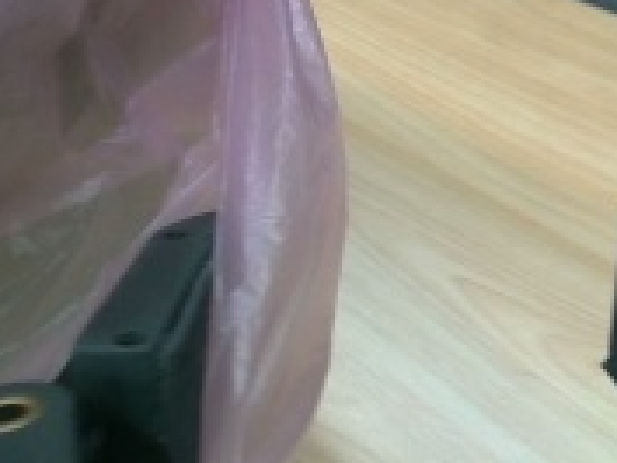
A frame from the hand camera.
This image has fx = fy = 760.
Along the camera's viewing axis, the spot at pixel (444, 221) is 29.4 cm out.
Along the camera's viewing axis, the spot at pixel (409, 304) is 27.0 cm out.
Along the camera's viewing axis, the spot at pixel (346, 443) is 23.9 cm out.
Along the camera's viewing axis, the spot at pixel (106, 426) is 6.5 cm out.
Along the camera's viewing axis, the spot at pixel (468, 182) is 30.6 cm out.
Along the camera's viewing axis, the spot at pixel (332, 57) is 37.0 cm out.
